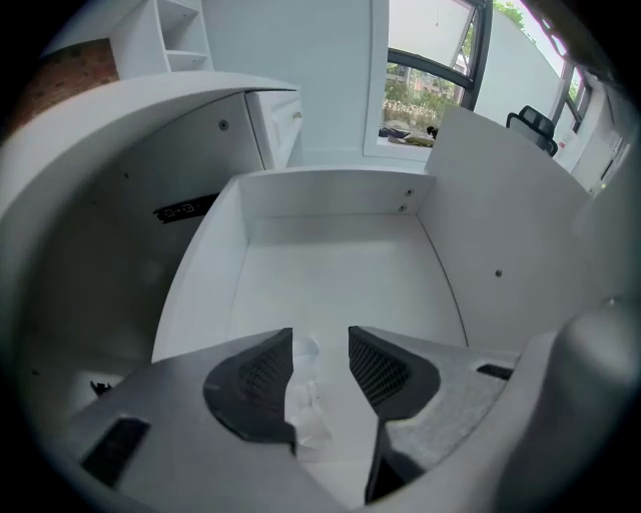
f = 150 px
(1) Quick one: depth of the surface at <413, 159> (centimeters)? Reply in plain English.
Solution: Somewhere near 99.1 cm.
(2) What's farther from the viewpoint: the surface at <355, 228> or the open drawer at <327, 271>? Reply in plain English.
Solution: The farther one is the surface at <355, 228>.
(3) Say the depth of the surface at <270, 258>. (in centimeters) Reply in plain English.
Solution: Close to 21.0 cm.
